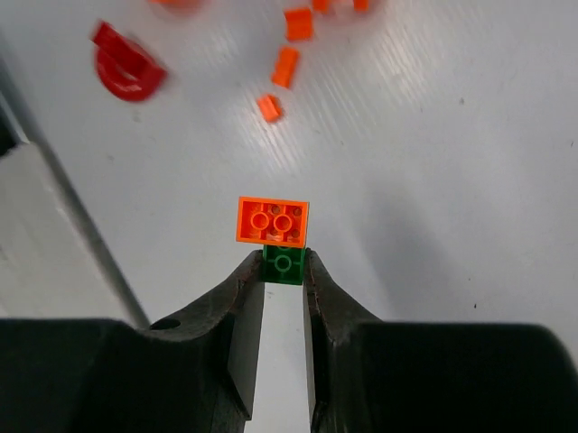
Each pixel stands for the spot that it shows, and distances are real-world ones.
<question>How far is the spot at pixel <477, 107> located from the spot at pixel <527, 162>?</question>
<answer>44 mm</answer>
<question>Distance of the spot at pixel <163, 119> relative to the spot at pixel <460, 108>?</question>
<answer>200 mm</answer>
<question>ok so the spot at pixel <460, 108> and the spot at pixel <147, 41>, which one is further away from the camera in this shot</question>
<answer>the spot at pixel <147, 41></answer>
<question>Order the spot at pixel <74, 253> and the spot at pixel <527, 162> by distance to the camera: which is closest?</question>
<answer>the spot at pixel <527, 162></answer>
